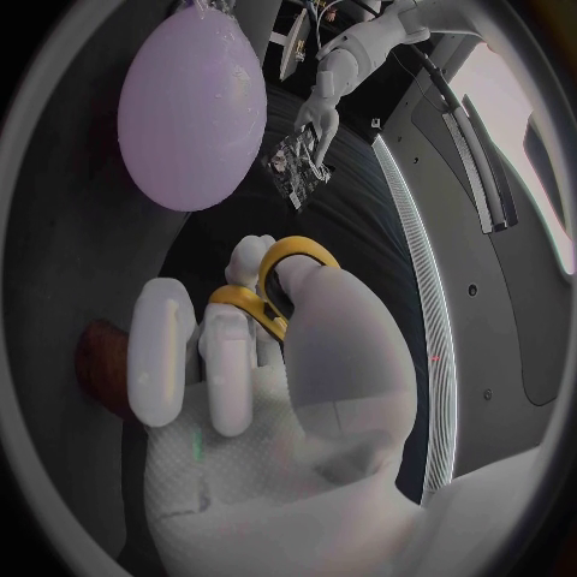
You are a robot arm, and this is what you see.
The camera is separated from pixel (380, 245) by 115 centimetres.
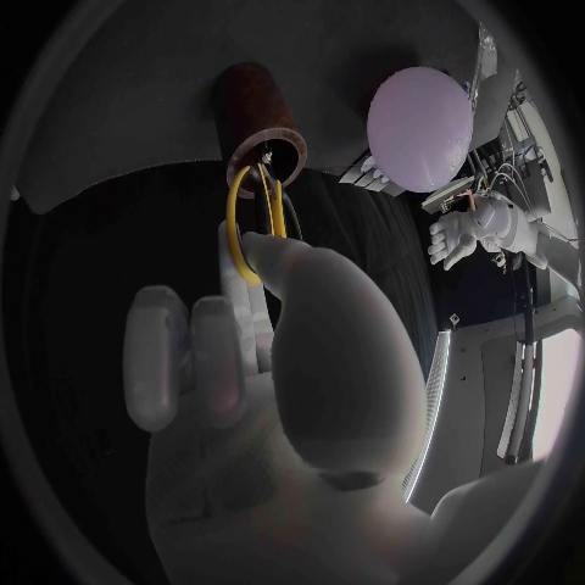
The camera is separated from pixel (316, 132) by 24 centimetres.
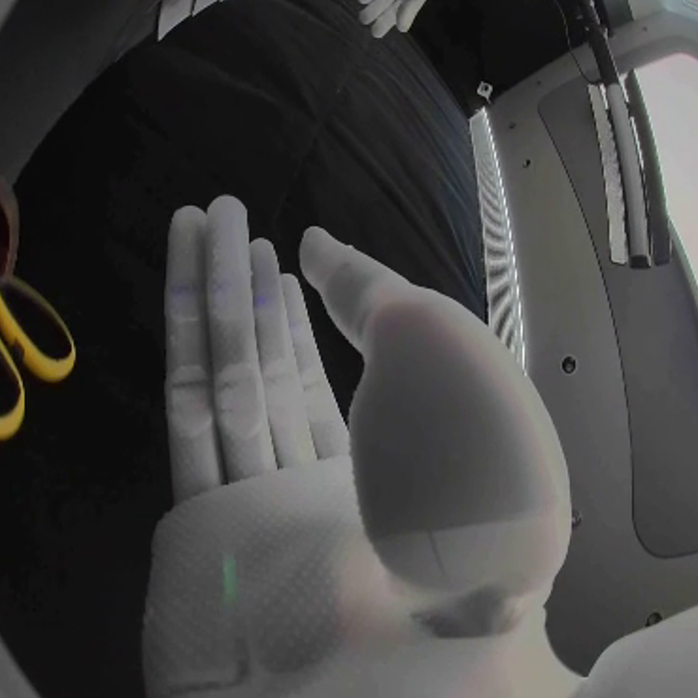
The camera is separated from pixel (534, 317) by 121 centimetres.
